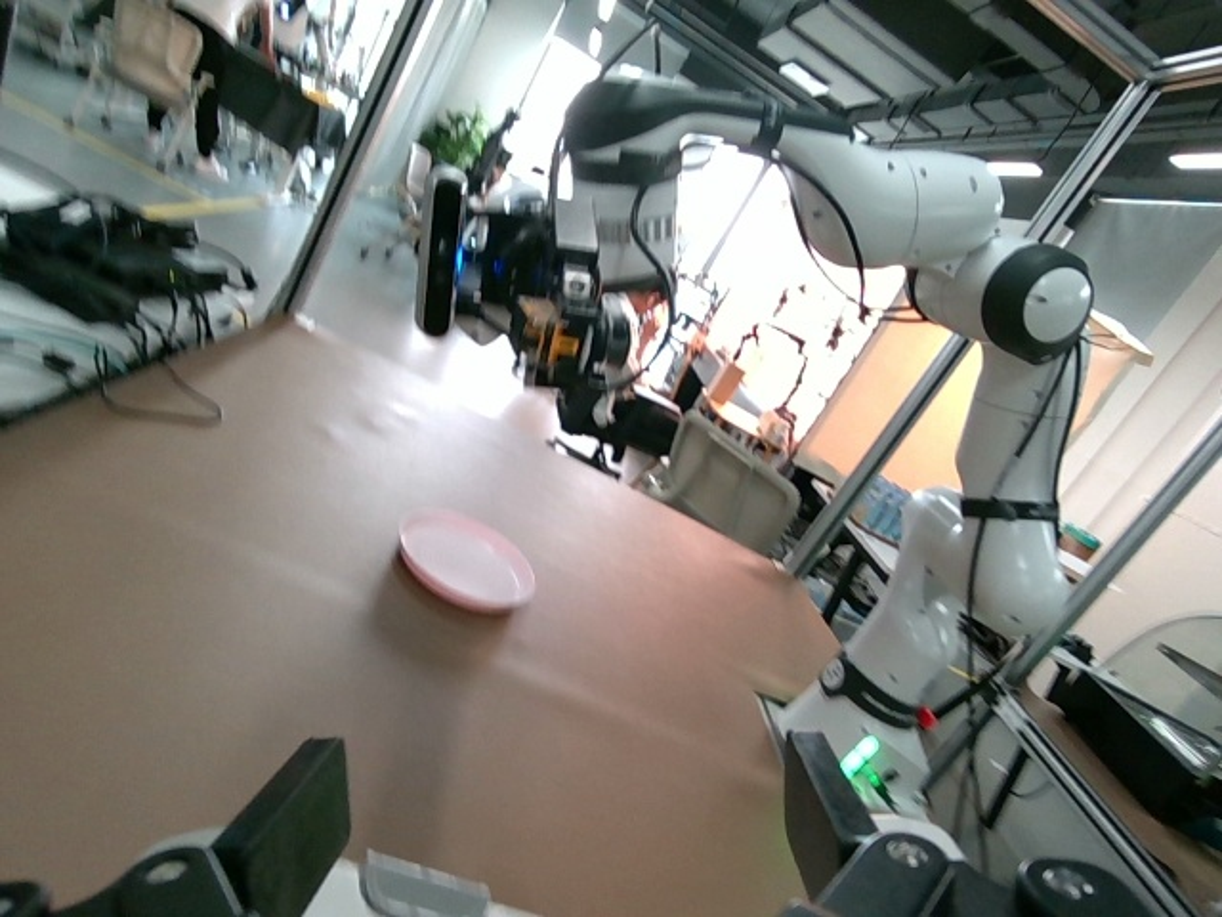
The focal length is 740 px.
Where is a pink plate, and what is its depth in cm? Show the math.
Pixel: (466, 562)
Edges: (399, 530), (533, 597)
Span in the image = sqrt((533 - 399)**2 + (597 - 530)**2) = 150 px
Actual span ~ 18.8 cm
Distance = focal length * actual span / span in the image = 740 * 18.8 / 150 = 92.7 cm
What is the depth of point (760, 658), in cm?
119.5
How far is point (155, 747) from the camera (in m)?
0.52
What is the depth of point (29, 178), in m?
1.25
